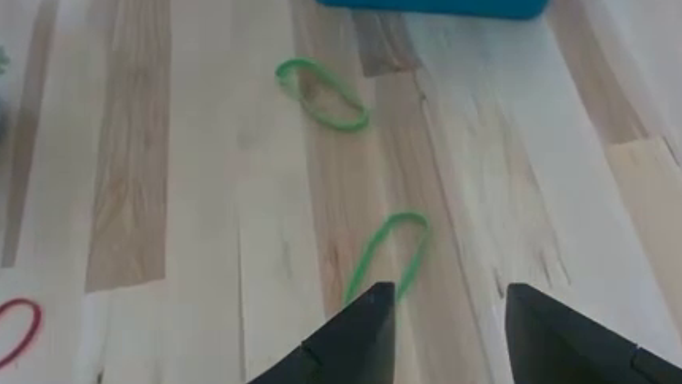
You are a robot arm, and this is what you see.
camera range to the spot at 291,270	29.0 centimeters
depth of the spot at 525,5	33.2 centimeters
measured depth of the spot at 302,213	30.6 centimeters
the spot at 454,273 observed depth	27.2 centimeters
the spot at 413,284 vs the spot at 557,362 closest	The spot at 557,362
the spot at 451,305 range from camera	26.4 centimeters
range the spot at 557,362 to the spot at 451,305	19.4 centimeters
